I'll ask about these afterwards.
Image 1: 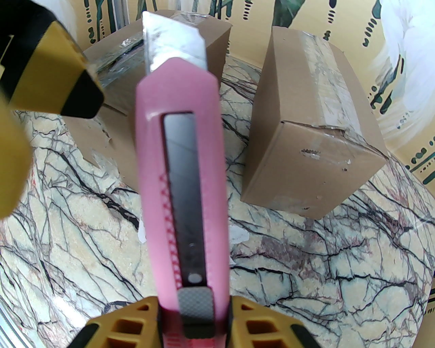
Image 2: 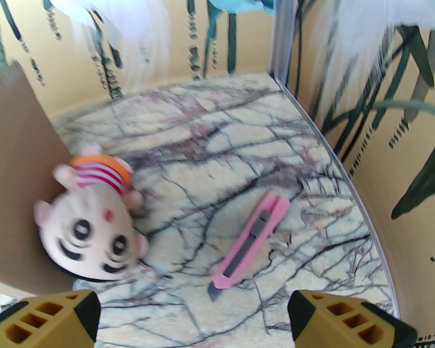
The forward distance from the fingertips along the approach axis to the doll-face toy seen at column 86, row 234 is 3 in.
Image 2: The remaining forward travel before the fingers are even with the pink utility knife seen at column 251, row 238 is 6 in.
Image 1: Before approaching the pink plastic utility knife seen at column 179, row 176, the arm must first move 0 in left and 2 in up.
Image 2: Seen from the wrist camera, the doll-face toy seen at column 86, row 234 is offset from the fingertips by 4 in left.
